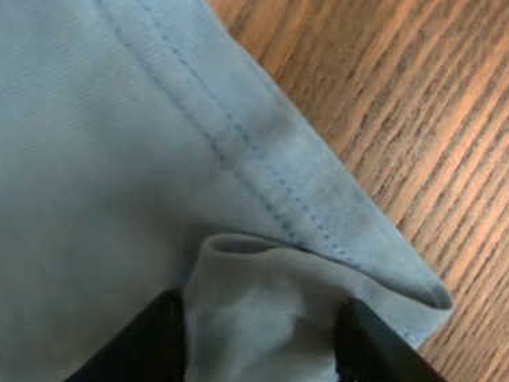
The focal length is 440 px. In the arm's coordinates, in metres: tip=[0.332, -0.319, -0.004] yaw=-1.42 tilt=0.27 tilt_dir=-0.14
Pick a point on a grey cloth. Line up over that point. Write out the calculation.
Grey cloth: at (80, 165)
Where the gripper would land: (260, 315)
Error right in the image: about -0.035 m
Error up in the image: about 0.033 m
Image right, in the arm's axes = (cos(yaw), sin(yaw)) = (cos(-1.42), sin(-1.42)) = (0.150, -0.989)
Image up, in the arm's axes = (-sin(yaw), cos(yaw)) = (0.989, 0.150)
Move = error right * image right + error up * image up = -0.035 * (0.150, -0.989) + 0.033 * (0.989, 0.150) = (0.027, 0.040) m
Target = tip + move = (0.332, -0.319) + (0.027, 0.040) = (0.359, -0.279) m
Distance to move = sqrt(0.027^2 + 0.040^2) = 0.048 m
Lined up already (within 0.02 m)? 0.048 >= 0.02, so no
